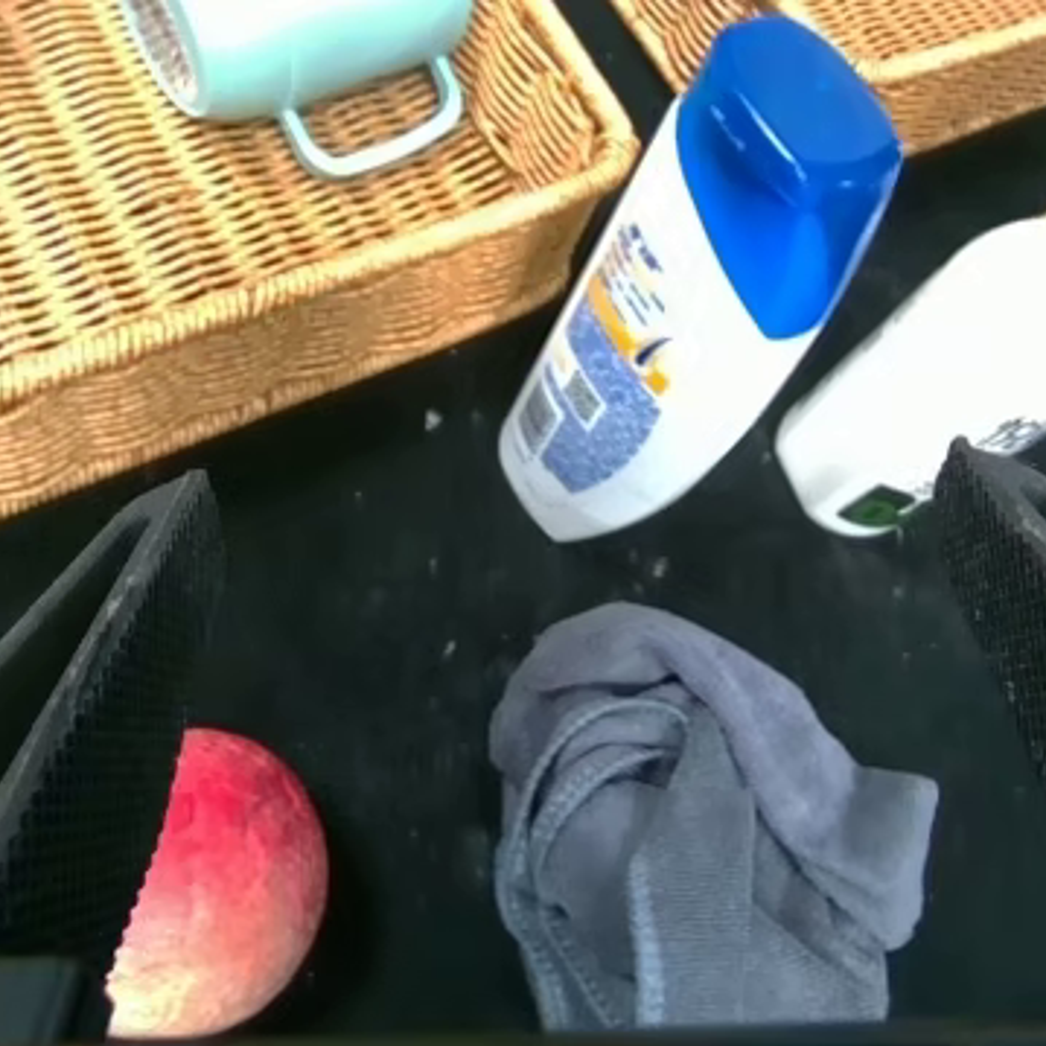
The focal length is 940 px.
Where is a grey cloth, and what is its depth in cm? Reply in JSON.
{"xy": [709, 849], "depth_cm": 21.9}
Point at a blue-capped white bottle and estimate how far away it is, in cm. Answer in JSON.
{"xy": [709, 286], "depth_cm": 19.7}
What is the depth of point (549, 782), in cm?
24.2
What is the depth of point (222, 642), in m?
0.27
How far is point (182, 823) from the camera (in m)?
0.19
